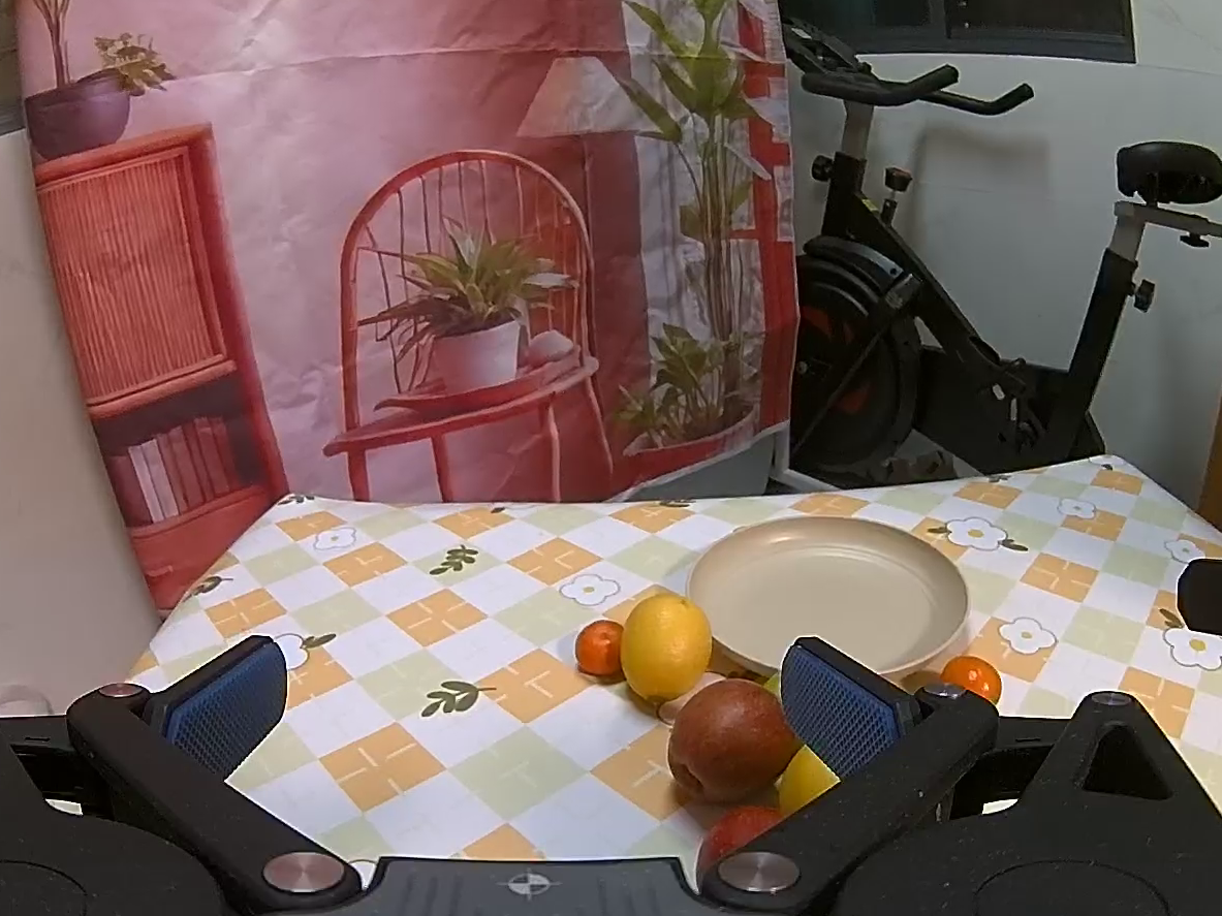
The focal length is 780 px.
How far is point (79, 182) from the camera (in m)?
0.711
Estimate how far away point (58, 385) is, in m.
1.006
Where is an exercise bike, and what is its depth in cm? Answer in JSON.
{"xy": [870, 382], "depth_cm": 145.3}
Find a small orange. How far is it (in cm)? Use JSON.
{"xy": [600, 638], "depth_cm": 47.1}
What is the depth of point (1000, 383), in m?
1.050
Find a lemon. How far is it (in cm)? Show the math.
Pixel: (669, 638)
Edges: (666, 594), (666, 700)
Span in pixels = 700 − 594 = 106 px
Physical span ≈ 6.3 cm
Distance = focal length × physical span ÷ span in pixels = 780 × 6.3 ÷ 106 = 46.4 cm
